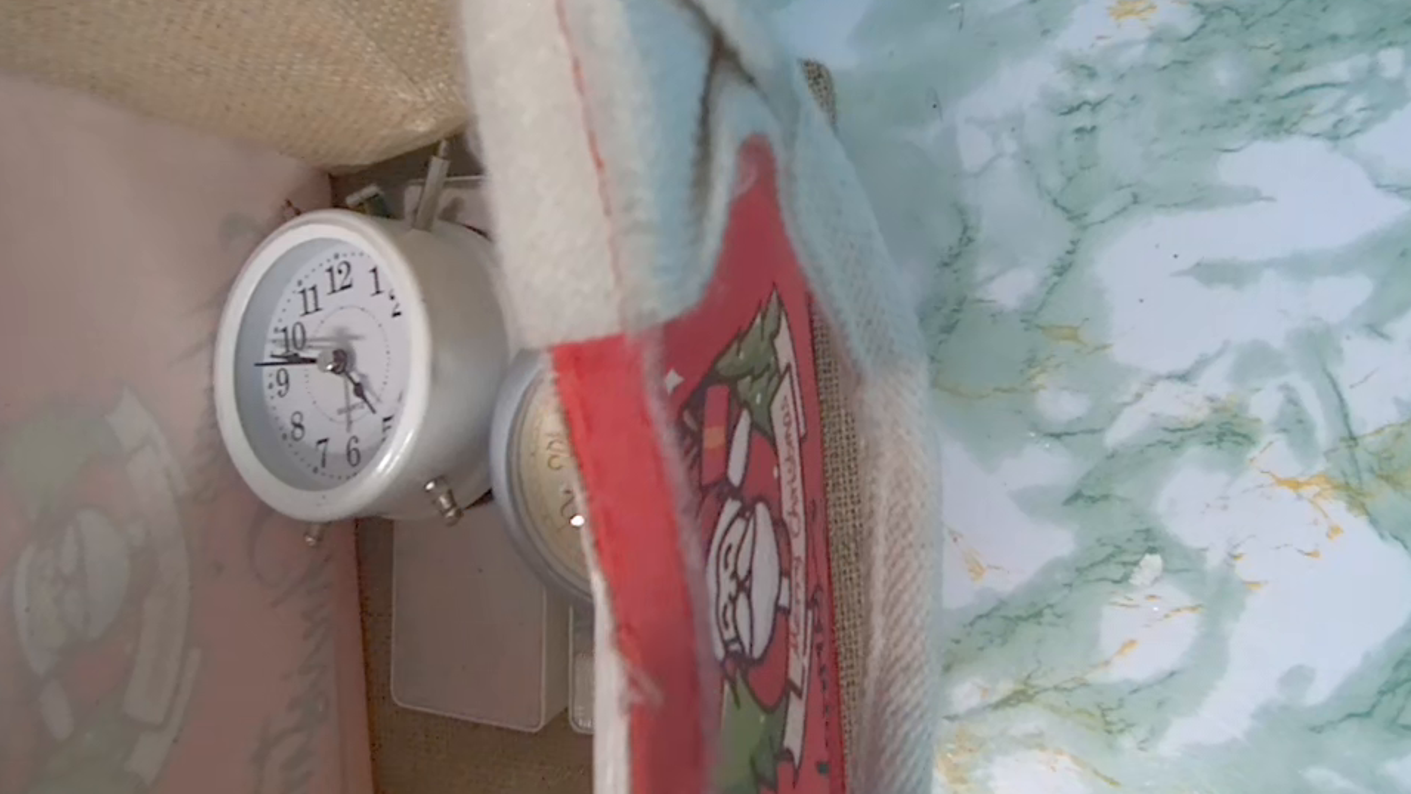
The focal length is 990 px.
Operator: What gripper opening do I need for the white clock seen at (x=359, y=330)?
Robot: approx. 78mm
